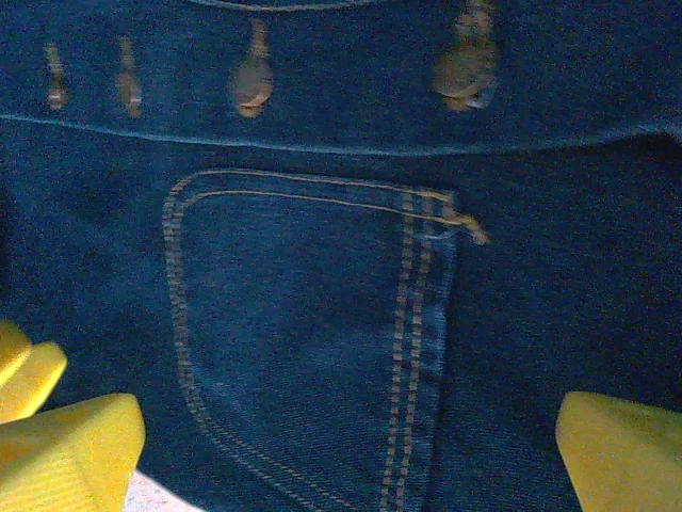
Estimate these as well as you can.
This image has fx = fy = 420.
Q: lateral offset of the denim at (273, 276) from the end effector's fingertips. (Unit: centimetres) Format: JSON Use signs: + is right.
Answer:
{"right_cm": -2.8}
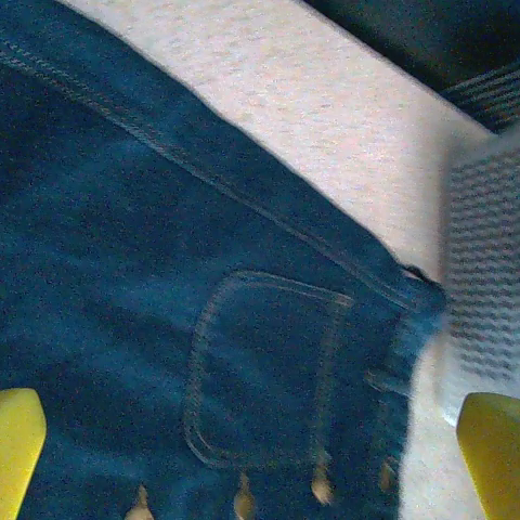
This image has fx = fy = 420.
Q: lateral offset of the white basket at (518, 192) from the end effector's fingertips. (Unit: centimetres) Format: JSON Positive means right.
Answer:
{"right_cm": 23.3}
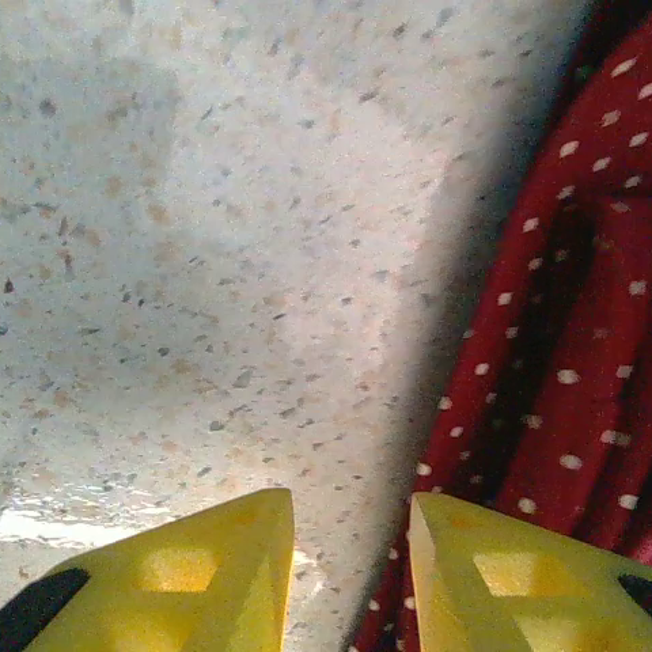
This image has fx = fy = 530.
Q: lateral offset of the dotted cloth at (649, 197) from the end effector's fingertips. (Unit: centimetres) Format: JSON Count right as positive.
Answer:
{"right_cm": 6.5}
